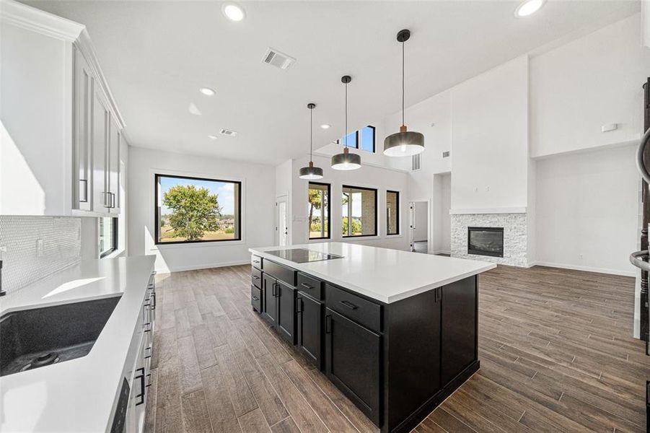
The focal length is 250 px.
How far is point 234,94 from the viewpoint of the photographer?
314 cm

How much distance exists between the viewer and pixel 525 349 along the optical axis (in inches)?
93.7

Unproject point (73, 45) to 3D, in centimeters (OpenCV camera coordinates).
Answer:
(-143, -98, 141)

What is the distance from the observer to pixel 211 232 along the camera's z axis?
6.34m

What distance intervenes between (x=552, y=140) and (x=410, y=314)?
652 cm

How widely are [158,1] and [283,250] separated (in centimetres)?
246

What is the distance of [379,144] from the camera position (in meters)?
10.3

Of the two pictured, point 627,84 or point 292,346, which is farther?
point 627,84

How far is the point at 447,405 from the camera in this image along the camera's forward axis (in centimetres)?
171

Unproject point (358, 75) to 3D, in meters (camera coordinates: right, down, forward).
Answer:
(0.38, -1.57, 2.75)

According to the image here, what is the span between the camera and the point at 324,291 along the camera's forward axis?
1.90 m

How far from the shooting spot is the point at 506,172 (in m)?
6.05

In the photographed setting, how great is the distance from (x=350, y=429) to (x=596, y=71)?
25.2 feet

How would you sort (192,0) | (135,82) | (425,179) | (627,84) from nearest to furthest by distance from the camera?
(192,0) → (135,82) → (627,84) → (425,179)

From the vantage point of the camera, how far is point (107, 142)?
6.87 ft

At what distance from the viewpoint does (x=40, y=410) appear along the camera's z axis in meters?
0.62

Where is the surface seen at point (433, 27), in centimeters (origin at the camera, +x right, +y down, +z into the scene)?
(91, -158, 207)

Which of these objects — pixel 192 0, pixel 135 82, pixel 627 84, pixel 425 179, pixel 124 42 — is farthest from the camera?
pixel 425 179

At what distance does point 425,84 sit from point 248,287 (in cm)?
419

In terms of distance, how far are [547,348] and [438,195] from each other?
7.09 m

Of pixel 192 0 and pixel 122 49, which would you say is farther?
pixel 122 49

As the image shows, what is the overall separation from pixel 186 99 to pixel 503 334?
4.72 m

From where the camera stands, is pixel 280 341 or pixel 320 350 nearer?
pixel 320 350
